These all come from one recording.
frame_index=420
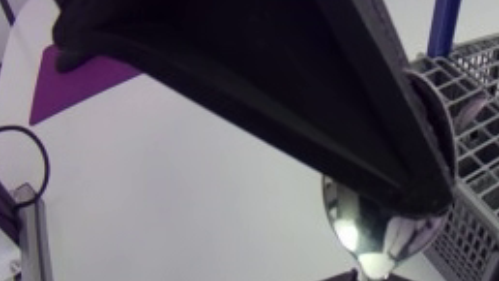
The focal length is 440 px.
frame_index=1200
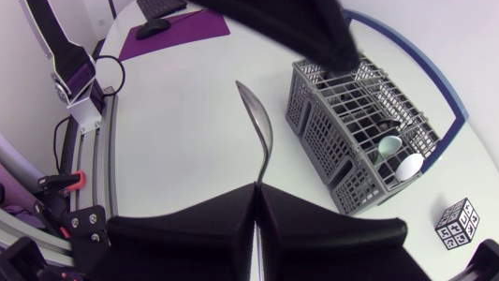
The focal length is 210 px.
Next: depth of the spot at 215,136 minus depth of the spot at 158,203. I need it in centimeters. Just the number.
6.9
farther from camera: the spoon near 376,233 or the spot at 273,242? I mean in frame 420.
spot at 273,242
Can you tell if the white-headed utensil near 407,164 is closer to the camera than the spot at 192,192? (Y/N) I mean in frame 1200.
Y
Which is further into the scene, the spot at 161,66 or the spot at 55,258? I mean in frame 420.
spot at 55,258
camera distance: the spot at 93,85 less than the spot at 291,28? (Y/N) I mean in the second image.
N
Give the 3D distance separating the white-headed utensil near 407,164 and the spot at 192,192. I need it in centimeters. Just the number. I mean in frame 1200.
28.1
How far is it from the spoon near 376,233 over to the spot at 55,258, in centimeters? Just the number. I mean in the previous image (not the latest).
41.8
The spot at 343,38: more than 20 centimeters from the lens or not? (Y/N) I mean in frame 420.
N
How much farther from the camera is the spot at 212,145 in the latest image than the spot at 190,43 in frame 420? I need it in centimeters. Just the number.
26.0
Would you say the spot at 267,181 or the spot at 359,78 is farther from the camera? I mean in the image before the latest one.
spot at 267,181
